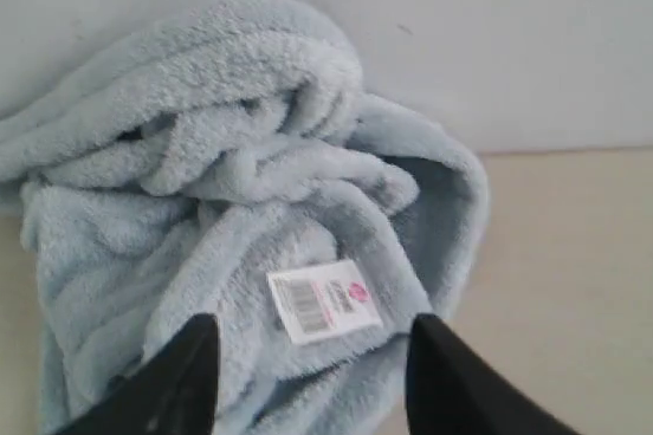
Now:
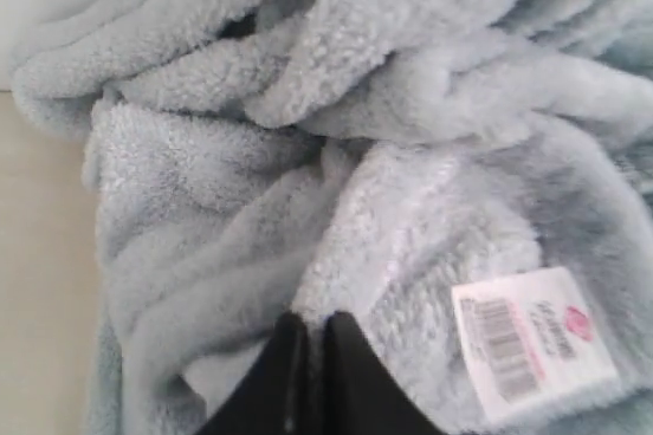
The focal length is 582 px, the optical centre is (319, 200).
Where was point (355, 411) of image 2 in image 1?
on the gripper
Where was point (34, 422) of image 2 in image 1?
[6, 426]
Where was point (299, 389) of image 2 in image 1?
on the gripper
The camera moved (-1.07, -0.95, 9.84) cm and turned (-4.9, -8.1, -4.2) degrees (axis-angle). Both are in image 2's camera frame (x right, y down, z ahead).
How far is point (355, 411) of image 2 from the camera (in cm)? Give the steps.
Match in image 1: it moves with the camera, so can't triangulate
Depth by eye ≈ 8.0 cm
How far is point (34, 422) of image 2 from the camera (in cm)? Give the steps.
Match in image 1: (6, 426)
Lens distortion: small
With the camera's turn undone = (6, 426) rotated by (4.9, 8.1, 4.2) degrees = (99, 340)
Shift in y = 340 - 422 = -82 px
Pixels from centre = 340 - 200 = 140 px
Depth = (focal length × move down - pixels from centre × move ahead) / shift = (582 × (-0.95) - 140 × 9.84) / (-82) = (-552.9 - 1377.6) / (-82) = -1930.5 / (-82) = 23.5 cm
